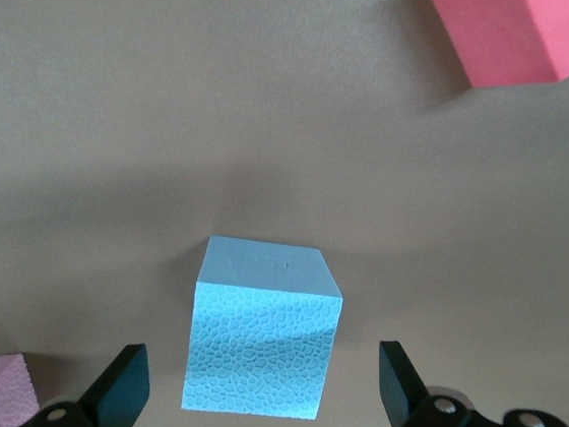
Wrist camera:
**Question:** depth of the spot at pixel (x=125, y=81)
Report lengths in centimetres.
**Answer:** 19 centimetres

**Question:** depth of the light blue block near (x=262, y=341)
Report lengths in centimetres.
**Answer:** 16 centimetres

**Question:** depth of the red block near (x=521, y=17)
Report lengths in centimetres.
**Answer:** 14 centimetres

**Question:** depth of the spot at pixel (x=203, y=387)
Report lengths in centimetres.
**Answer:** 16 centimetres

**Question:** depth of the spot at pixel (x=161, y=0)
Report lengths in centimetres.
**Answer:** 18 centimetres

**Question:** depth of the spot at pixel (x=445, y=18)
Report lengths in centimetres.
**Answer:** 19 centimetres

